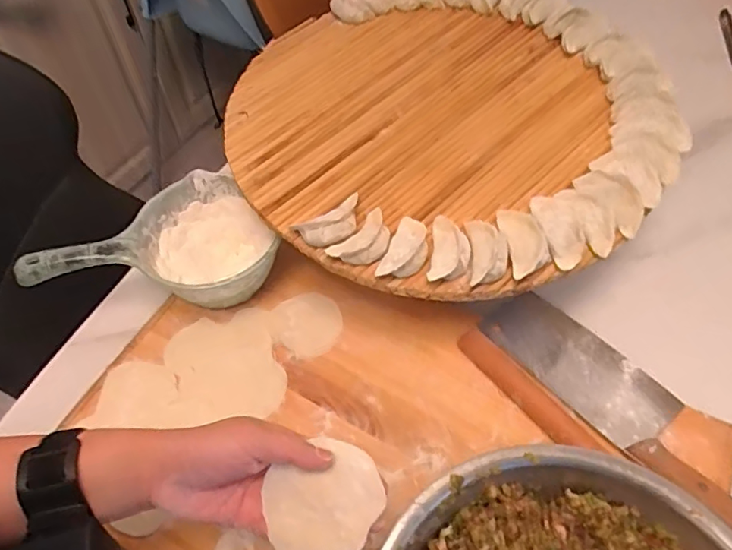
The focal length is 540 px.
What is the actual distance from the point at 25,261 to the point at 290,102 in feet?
1.074

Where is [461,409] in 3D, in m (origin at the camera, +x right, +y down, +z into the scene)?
(0.093, 0.132, 0.534)

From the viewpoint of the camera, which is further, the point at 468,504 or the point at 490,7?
the point at 490,7

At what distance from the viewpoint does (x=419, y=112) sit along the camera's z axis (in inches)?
23.56

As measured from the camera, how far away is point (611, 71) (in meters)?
0.605

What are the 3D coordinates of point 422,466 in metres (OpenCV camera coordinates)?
(0.052, 0.179, 0.503)

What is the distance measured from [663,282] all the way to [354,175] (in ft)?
1.229

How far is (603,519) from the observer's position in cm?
43.5

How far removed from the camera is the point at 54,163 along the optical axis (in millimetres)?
754

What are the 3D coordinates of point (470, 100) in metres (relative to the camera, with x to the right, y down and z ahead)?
(0.113, -0.190, 0.606)

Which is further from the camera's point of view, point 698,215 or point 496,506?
point 698,215

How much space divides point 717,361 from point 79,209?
885 millimetres

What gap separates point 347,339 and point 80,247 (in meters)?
0.295

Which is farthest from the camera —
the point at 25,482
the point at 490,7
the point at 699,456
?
the point at 490,7

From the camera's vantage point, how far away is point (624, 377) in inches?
21.71

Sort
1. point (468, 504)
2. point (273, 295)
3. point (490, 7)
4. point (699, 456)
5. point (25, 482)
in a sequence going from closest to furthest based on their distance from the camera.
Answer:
point (25, 482) < point (468, 504) < point (699, 456) < point (273, 295) < point (490, 7)

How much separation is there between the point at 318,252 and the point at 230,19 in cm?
100.3

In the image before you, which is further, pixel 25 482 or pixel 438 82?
pixel 438 82

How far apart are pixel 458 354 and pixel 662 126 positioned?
0.293 meters

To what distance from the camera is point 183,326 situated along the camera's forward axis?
0.590m

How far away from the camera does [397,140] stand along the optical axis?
575 mm

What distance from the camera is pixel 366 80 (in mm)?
632

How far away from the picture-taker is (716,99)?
804mm
